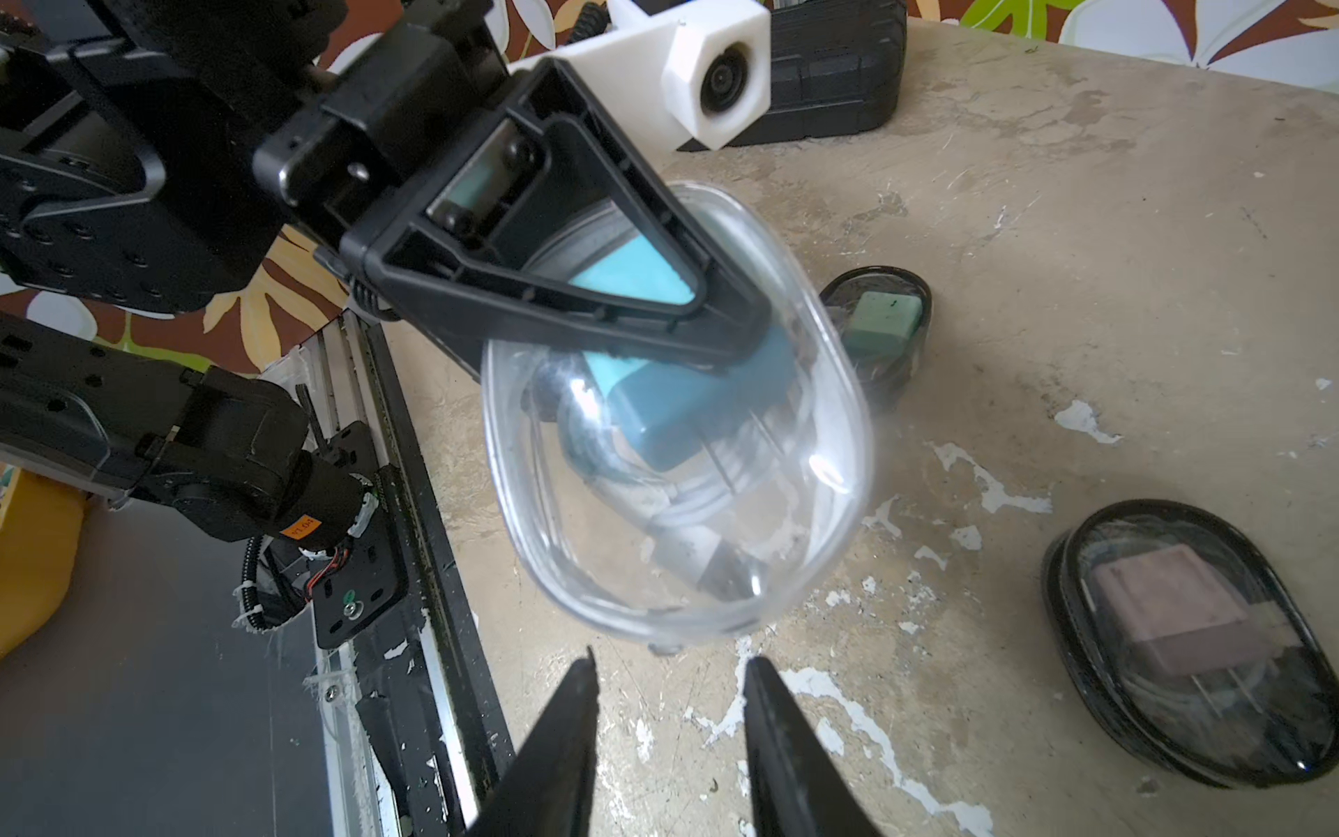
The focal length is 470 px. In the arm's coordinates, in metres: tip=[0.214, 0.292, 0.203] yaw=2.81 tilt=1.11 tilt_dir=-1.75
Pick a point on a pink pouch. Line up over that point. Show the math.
Pink pouch: at (1189, 644)
Where the gripper would land: (773, 743)
Gap right in the image ≈ 0.179 m
Gap up in the image ≈ 0.029 m
Image right, in the arm's axes = (cos(yaw), sin(yaw)) = (cos(2.81), sin(2.81)) = (-0.946, 0.326)
Image up, in the arm's axes = (-sin(yaw), cos(yaw)) = (-0.326, -0.946)
Move = gap right · image right + gap up · image up = 0.179 · (-0.946, 0.326) + 0.029 · (-0.326, -0.946) = (-0.179, 0.031) m
New position = tip + move = (0.214, 0.292) + (-0.179, 0.031) = (0.035, 0.323) m
Length of the move = √((-0.179)² + 0.031²) = 0.182 m
Lined up before moving (within 0.02 m)? 0.182 ≥ 0.02, so no
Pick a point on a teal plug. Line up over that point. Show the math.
Teal plug: at (687, 412)
Where the gripper would land: (773, 743)
Gap right in the image ≈ 0.012 m, after correcting for the viewing angle (in raw pixels, the point is left of the landing spot)
Gap up in the image ≈ 0.043 m
Image right, in the arm's axes = (cos(yaw), sin(yaw)) = (cos(2.81), sin(2.81)) = (-0.946, 0.326)
Image up, in the arm's axes = (-sin(yaw), cos(yaw)) = (-0.326, -0.946)
Move = gap right · image right + gap up · image up = 0.012 · (-0.946, 0.326) + 0.043 · (-0.326, -0.946) = (-0.025, -0.037) m
New position = tip + move = (0.214, 0.292) + (-0.025, -0.037) = (0.189, 0.255) m
Length of the move = √((-0.025)² + (-0.037)²) = 0.045 m
Lined up before moving (within 0.02 m)? 0.045 ≥ 0.02, so no
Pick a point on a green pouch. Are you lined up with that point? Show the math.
Green pouch: at (878, 328)
Where the gripper would land: (773, 743)
Gap right in the image ≈ 0.100 m
Gap up in the image ≈ 0.215 m
Image right, in the arm's axes = (cos(yaw), sin(yaw)) = (cos(2.81), sin(2.81)) = (-0.946, 0.326)
Image up, in the arm's axes = (-sin(yaw), cos(yaw)) = (-0.326, -0.946)
Move = gap right · image right + gap up · image up = 0.100 · (-0.946, 0.326) + 0.215 · (-0.326, -0.946) = (-0.165, -0.171) m
New position = tip + move = (0.214, 0.292) + (-0.165, -0.171) = (0.049, 0.121) m
Length of the move = √((-0.165)² + (-0.171)²) = 0.238 m
Lined up (within 0.02 m)? 0.238 ≥ 0.02, so no
